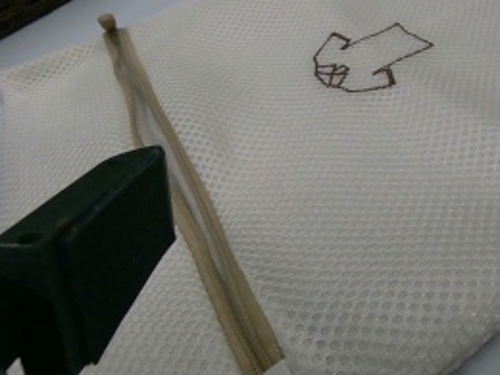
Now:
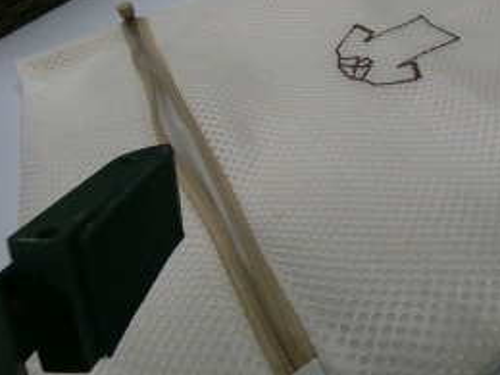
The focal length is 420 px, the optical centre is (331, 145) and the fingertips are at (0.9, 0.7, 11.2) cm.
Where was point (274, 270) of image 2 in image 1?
[245, 274]
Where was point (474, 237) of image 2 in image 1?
[440, 238]
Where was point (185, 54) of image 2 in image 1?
[165, 64]
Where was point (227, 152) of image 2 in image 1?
[204, 160]
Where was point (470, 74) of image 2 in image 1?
[442, 79]
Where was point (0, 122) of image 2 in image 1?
out of view
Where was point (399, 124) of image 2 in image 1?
[372, 129]
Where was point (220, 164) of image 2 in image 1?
[197, 172]
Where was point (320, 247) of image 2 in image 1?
[291, 251]
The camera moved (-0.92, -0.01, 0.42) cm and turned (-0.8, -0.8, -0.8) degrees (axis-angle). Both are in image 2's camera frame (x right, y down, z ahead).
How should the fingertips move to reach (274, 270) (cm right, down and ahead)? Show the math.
In image 1: (245, 274)
Lens distortion: small
Corrected for the turn = (245, 274) rotated by (0.8, 0.8, 0.8) degrees = (250, 266)
Disparity in x = 250 - 274 = -24 px
Pixels from centre = 250 - 331 = -81 px
Depth = (focal length * move right - pixels from centre * move ahead) / disparity = (420 * (-0.92) - (-81) * 0.42) / (-24) = (-386.4 - (-34.02)) / (-24) = -352.38 / (-24) = 14.7 cm
Right of the camera = (x - centre x) * depth / focal length = (274 - 331) * 14.7 / 420 = -2.0 cm
Down from the camera = (y - centre y) * depth / focal length = (270 - 145) * 14.7 / 420 = 4.4 cm
From the fingertips = (right, down, depth) - fingertips = (-2.0, 4.4, 14.7) - (0.9, 0.7, 11.2) = (-2.9, 3.7, 3.5) cm
Would the fingertips close on that exact spot? no
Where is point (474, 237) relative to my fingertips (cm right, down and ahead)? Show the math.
In image 1: (440, 238)
Lens distortion: small
Corrected for the turn = (440, 238) rotated by (0.8, 0.8, 0.8) degrees = (445, 234)
Disparity in x = 445 - 474 = -29 px
Pixels from centre = 445 - 331 = 114 px
Depth = (focal length * move right - pixels from centre * move ahead) / disparity = (420 * (-0.92) - 114 * 0.42) / (-29) = (-386.4 - 47.88) / (-29) = -434.28 / (-29) = 15.0 cm
Right of the camera = (x - centre x) * depth / focal length = (474 - 331) * 15.0 / 420 = 5.1 cm
Down from the camera = (y - centre y) * depth / focal length = (237 - 145) * 15.0 / 420 = 3.3 cm
From the fingertips = (right, down, depth) - fingertips = (5.1, 3.3, 15.0) - (0.9, 0.7, 11.2) = (4.2, 2.6, 3.8) cm
Would the fingertips close on that exact spot? no
